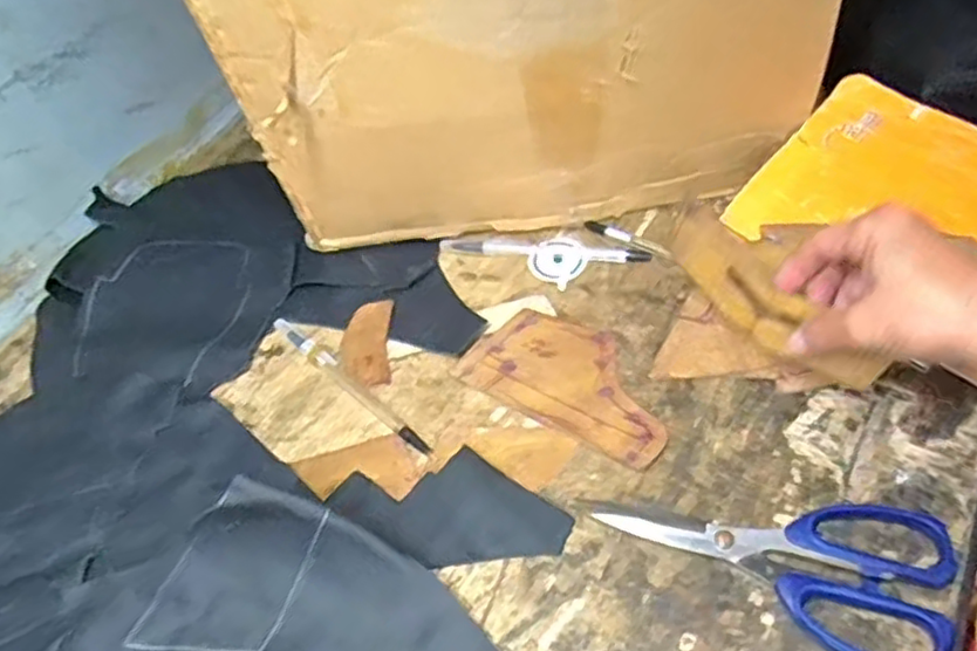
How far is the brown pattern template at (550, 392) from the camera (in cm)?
46.7
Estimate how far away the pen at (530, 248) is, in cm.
52.8
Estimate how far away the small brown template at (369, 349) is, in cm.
49.6
